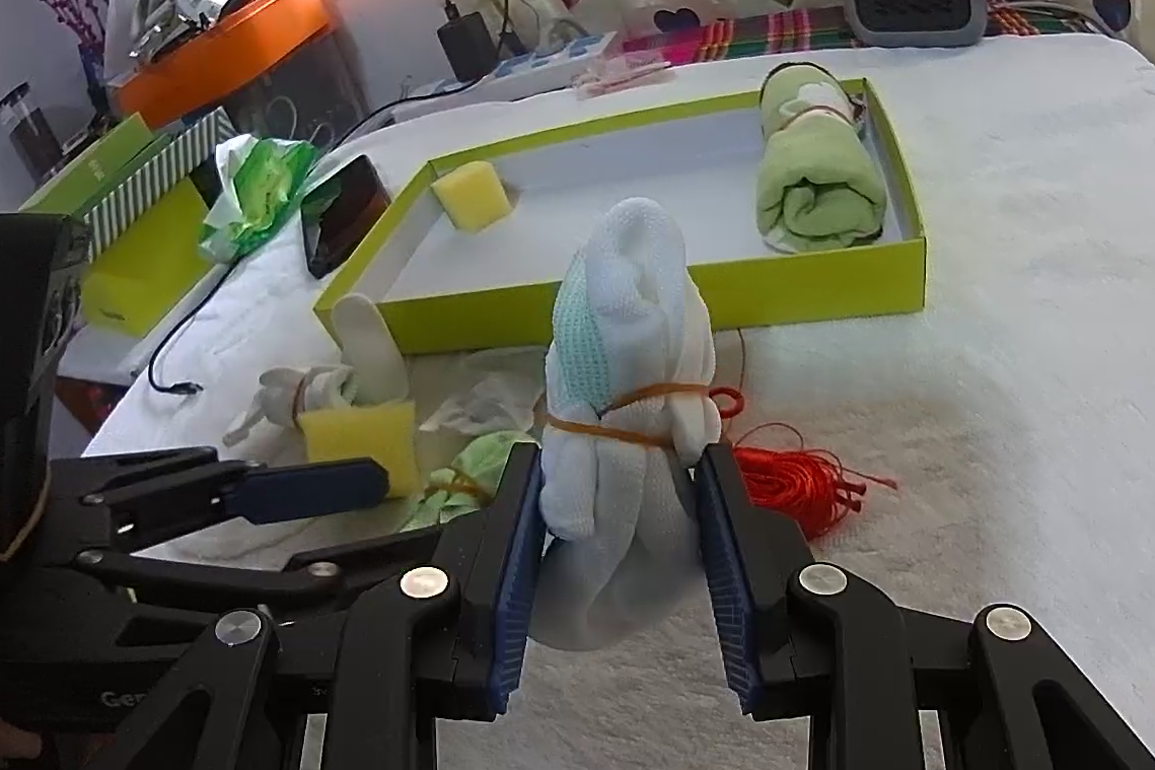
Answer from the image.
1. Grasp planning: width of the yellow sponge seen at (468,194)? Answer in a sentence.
The width across the yellow sponge seen at (468,194) works out to 3.6 centimeters.
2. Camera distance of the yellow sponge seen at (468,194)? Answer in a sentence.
The yellow sponge seen at (468,194) is at a depth of 34.5 centimeters.
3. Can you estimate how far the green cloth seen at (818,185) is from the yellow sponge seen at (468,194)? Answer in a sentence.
Taking depth into account, the yellow sponge seen at (468,194) and the green cloth seen at (818,185) are 19.7 centimeters apart.
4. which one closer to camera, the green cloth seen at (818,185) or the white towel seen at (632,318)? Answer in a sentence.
When the green cloth seen at (818,185) and the white towel seen at (632,318) are compared by distance to the camera, the closer is the white towel.
